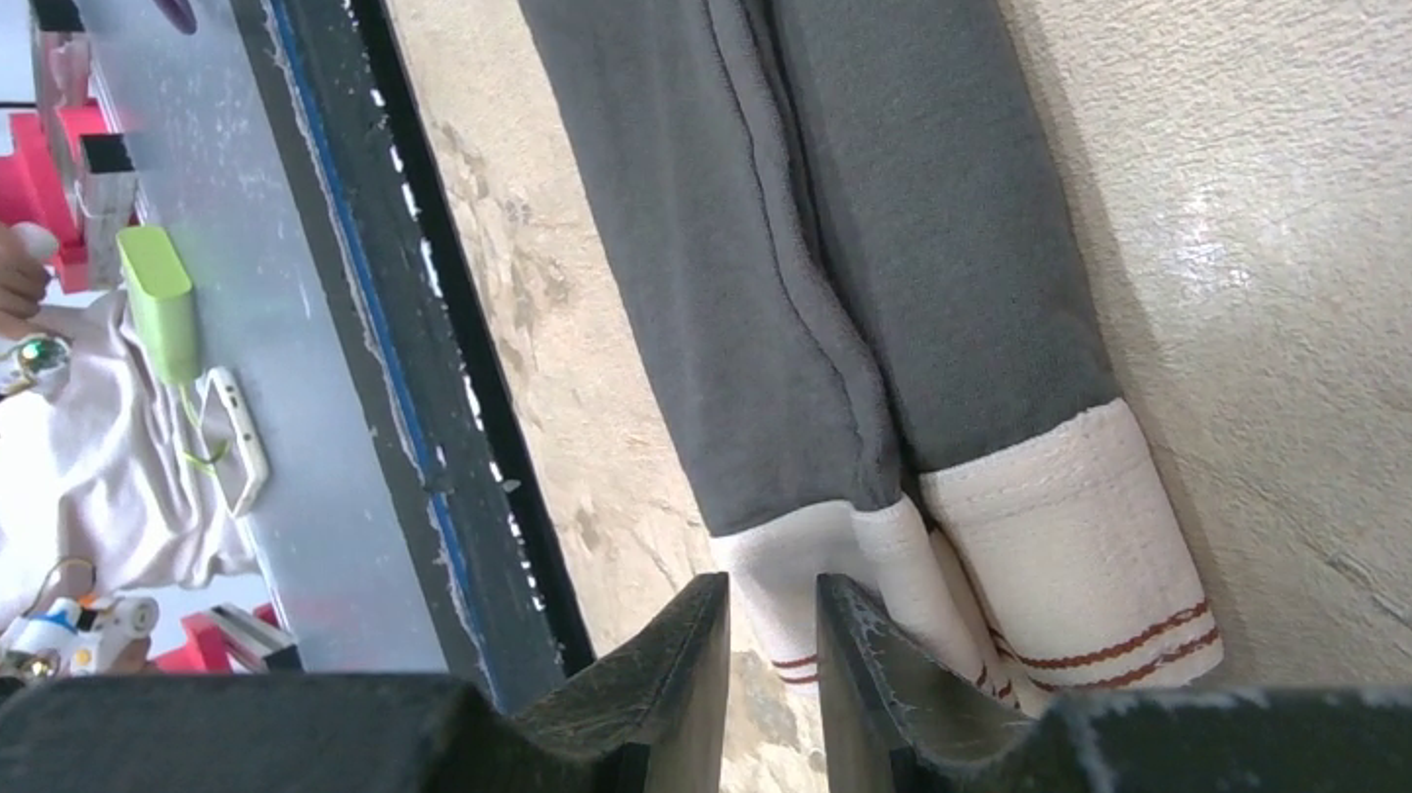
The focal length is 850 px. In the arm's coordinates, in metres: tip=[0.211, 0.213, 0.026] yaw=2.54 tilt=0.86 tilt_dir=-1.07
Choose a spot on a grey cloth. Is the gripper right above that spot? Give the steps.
Grey cloth: pixel (774, 44)
Spot straight below the gripper: (793, 573)
Gap right in the image ≈ -0.015 m
Gap up in the image ≈ 0.088 m
Image right, in the arm's axes = (cos(yaw), sin(yaw)) = (cos(2.54), sin(2.54)) = (-0.824, 0.566)
Image up, in the arm's axes = (-sin(yaw), cos(yaw)) = (-0.566, -0.824)
Move = gap right × image right + gap up × image up = -0.015 × (-0.824, 0.566) + 0.088 × (-0.566, -0.824) = (-0.037, -0.081) m
Target = tip + move = (0.211, 0.213) + (-0.037, -0.081) = (0.174, 0.132) m
Distance to move = √((-0.037)² + (-0.081)²) = 0.089 m
Lined up (within 0.02 m)? 0.089 ≥ 0.02, so no
